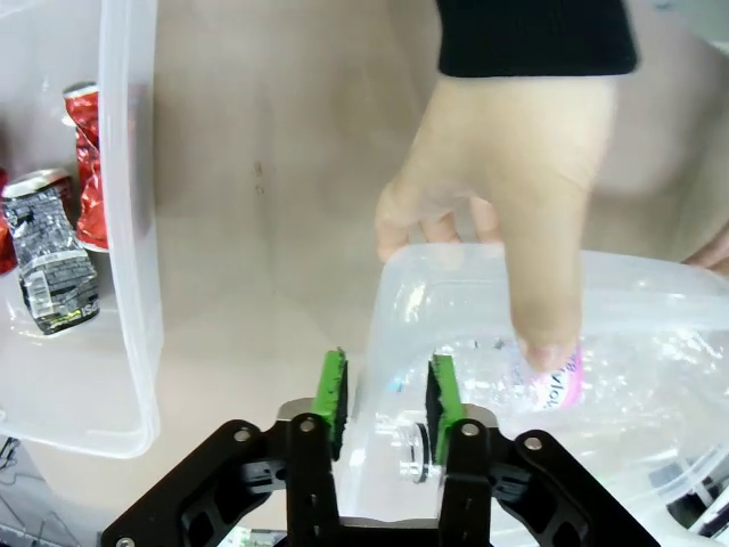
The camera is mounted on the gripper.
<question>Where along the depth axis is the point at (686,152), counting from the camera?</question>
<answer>Roughly 26.9 cm from the viewpoint.</answer>
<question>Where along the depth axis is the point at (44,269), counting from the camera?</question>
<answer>Roughly 21.7 cm from the viewpoint.</answer>
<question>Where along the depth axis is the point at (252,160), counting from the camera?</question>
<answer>Roughly 24.3 cm from the viewpoint.</answer>
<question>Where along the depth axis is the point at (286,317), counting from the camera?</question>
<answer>Roughly 29.8 cm from the viewpoint.</answer>
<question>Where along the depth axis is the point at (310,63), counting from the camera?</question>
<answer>Roughly 21.9 cm from the viewpoint.</answer>
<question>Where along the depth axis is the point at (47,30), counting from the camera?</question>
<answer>Roughly 17.6 cm from the viewpoint.</answer>
